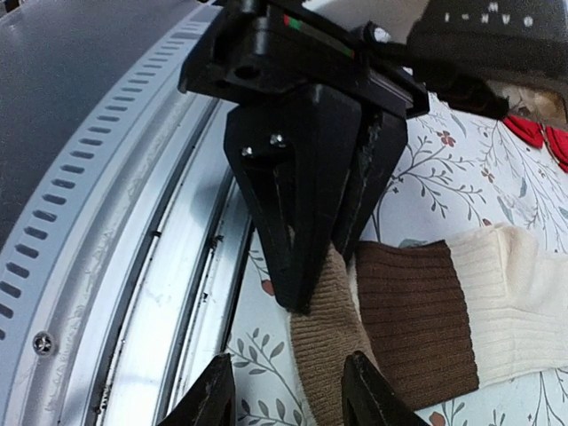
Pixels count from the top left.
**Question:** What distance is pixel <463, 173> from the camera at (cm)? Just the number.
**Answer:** 20.0

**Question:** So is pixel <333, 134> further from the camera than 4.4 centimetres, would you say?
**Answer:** Yes.

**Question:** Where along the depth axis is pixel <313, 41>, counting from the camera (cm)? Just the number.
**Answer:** 8.2

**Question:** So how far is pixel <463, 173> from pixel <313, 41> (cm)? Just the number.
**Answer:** 17.4

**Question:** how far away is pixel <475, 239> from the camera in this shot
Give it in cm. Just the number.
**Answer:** 16.4

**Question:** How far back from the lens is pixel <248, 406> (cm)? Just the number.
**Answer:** 10.2

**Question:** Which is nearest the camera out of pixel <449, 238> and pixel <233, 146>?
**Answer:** pixel <233, 146>

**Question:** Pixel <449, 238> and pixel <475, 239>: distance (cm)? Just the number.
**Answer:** 2.0

